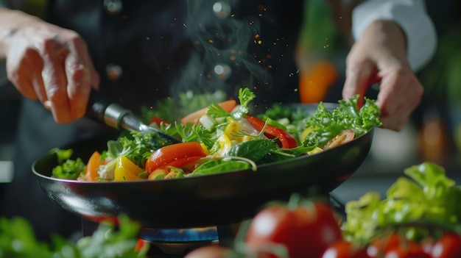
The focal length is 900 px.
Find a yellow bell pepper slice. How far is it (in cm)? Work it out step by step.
Position in the image: (127, 170)
Edge pixels: (115, 165), (142, 179)
Span in the image = √((142 − 115)² + (179 − 165)²) = 30 px
Real span ≈ 2.8 cm
Depth = focal length × real span / span in the image = 900 × 2.8 / 30 = 84.0 cm
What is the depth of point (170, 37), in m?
1.198
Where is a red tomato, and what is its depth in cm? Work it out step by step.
Position in the image: (174, 155)
Edge pixels: (146, 163), (202, 148)
Span in the image = √((202 − 146)² + (163 − 148)²) = 58 px
Real span ≈ 5.4 cm
Depth = focal length × real span / span in the image = 900 × 5.4 / 58 = 83.8 cm
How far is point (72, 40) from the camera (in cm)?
103.3
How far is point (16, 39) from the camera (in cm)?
109.5
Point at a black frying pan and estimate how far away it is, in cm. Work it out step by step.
Position in the image: (200, 189)
Edge pixels: (50, 198), (359, 165)
Span in the image = √((359 − 50)² + (198 − 165)²) = 311 px
Real span ≈ 25.8 cm
Depth = focal length × real span / span in the image = 900 × 25.8 / 311 = 74.7 cm
